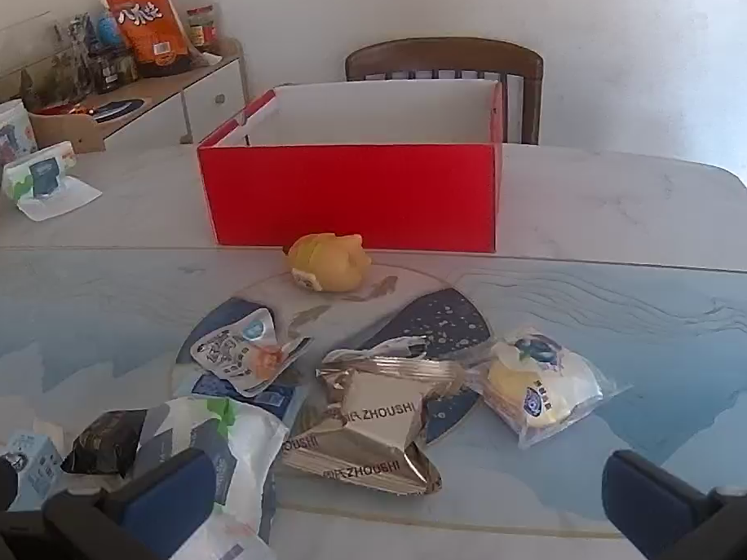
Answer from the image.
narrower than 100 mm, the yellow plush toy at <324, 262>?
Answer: Yep
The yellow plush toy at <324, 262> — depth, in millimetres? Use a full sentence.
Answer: Along the camera's viewing axis, the yellow plush toy at <324, 262> is 467 mm out.
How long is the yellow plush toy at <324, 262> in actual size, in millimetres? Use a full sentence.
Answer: From one end to the other, the yellow plush toy at <324, 262> is roughly 68 mm.
